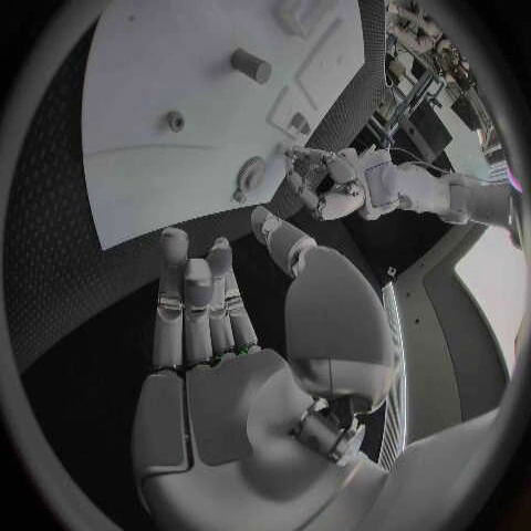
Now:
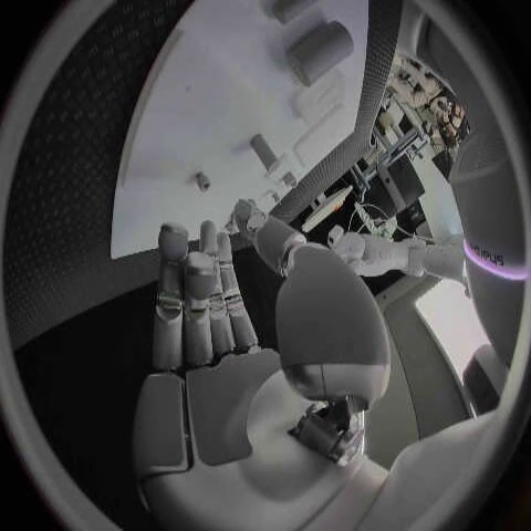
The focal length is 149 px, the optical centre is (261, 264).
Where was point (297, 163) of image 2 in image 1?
[304, 100]
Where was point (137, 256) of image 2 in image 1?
[132, 245]
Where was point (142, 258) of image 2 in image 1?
[138, 247]
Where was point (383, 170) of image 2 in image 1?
[405, 121]
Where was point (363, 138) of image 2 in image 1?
[377, 78]
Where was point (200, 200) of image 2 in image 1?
[186, 158]
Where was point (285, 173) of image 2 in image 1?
[293, 115]
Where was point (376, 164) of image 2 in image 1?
[396, 116]
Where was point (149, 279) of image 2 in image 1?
[155, 272]
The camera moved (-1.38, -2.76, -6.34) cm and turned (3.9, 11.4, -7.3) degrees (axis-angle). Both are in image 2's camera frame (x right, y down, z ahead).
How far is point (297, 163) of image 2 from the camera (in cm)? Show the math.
Match in image 1: (304, 100)
Lens distortion: too large to triangulate
Estimated depth ≈ 27.7 cm
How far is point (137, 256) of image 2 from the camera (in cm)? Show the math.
Match in image 1: (132, 245)
Lens distortion: too large to triangulate
Estimated depth ≈ 19.6 cm
